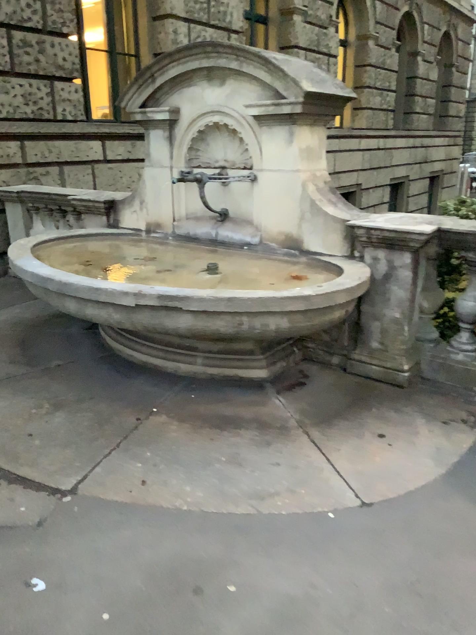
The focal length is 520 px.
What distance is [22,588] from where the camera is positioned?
6.30ft

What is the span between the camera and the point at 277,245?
12.8ft

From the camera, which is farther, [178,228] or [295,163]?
[178,228]

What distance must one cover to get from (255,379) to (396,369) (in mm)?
943

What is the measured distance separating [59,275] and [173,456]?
134 cm

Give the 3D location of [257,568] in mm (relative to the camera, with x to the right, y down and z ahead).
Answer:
(80, 983, 2002)

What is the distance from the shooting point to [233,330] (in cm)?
288

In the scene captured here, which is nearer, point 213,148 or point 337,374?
point 337,374

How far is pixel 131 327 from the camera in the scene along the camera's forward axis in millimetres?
3111

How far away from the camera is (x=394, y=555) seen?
2.06 meters

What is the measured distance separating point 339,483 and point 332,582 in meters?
0.62

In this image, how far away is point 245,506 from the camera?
236cm

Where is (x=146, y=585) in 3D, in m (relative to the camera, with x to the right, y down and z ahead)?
(-0.33, 1.01, 1.92)

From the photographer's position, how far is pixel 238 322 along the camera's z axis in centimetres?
284

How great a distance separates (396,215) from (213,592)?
8.24 feet

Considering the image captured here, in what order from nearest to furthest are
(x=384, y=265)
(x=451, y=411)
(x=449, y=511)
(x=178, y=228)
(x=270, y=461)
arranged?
(x=449, y=511)
(x=270, y=461)
(x=451, y=411)
(x=384, y=265)
(x=178, y=228)

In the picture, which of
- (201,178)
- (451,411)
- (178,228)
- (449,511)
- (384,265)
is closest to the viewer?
(449,511)

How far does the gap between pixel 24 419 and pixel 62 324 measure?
5.35 ft

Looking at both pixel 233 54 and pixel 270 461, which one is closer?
pixel 270 461

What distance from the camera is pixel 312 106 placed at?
356 centimetres

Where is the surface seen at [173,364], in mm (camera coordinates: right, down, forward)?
(-440, 375, 3635)

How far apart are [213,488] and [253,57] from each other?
2767 mm

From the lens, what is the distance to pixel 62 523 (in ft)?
7.39
